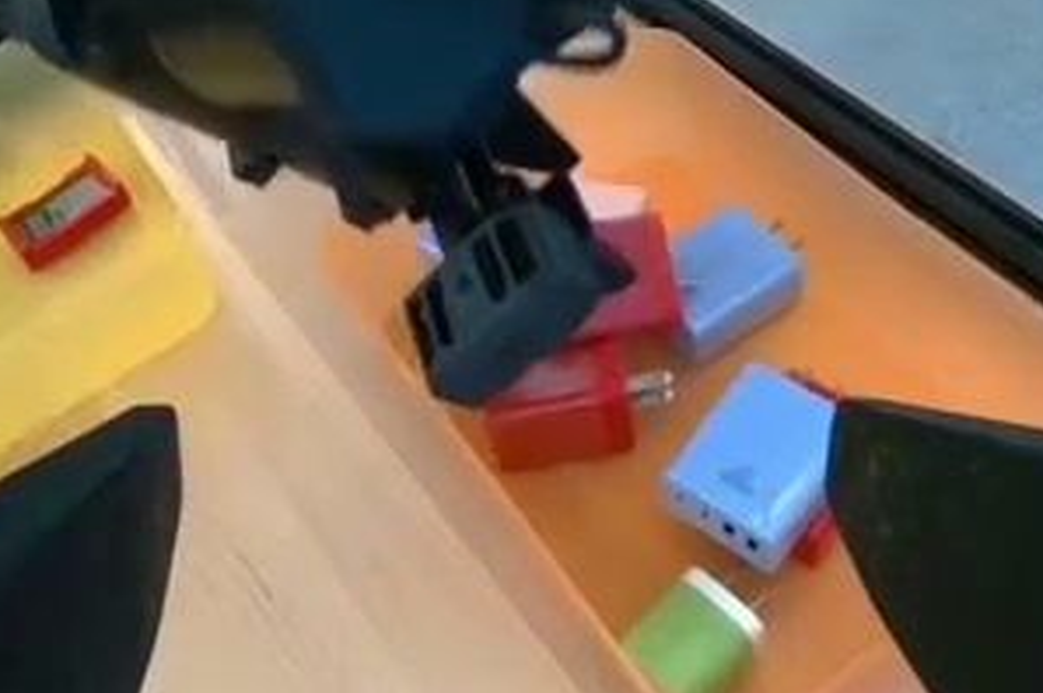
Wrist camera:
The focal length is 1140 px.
### Not the length, the width: how wide is the green cylinder?
4.2 cm

### Camera distance of the green cylinder?
37.3 cm

